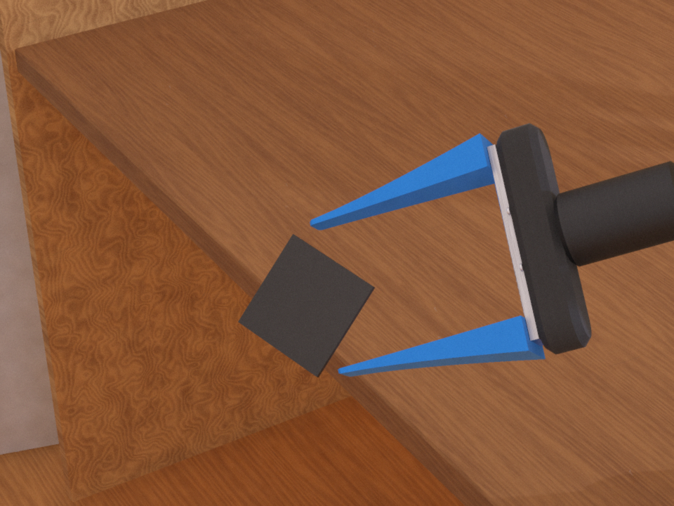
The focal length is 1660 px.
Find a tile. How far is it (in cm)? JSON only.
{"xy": [306, 305], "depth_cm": 100.0}
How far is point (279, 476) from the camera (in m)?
2.221
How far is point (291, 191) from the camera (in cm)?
155.8
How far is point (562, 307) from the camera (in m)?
0.925
